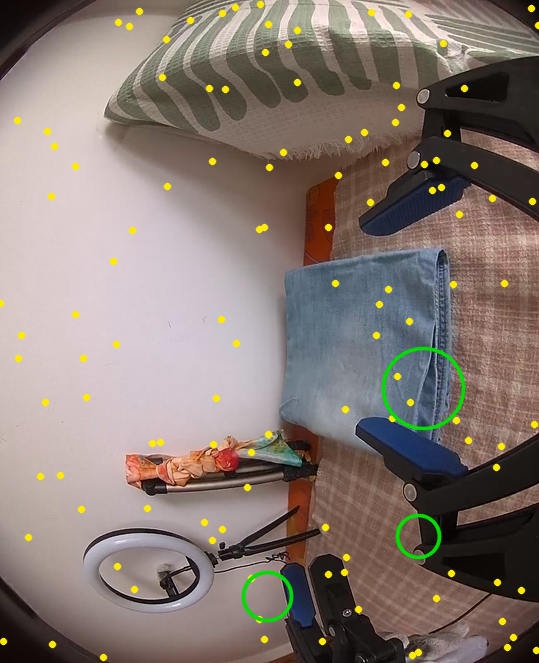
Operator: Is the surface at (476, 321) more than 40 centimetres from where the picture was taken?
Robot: Nope
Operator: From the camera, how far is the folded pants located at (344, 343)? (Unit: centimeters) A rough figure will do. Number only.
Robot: 34
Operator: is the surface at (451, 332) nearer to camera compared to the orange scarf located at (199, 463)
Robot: Yep
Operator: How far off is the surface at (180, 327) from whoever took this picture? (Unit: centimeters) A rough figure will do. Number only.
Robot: 37
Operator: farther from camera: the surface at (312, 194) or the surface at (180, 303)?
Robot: surface at (312, 194)
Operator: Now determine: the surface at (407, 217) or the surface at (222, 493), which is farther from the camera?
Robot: surface at (222, 493)
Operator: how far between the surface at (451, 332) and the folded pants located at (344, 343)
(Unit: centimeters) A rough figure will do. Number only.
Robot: 14
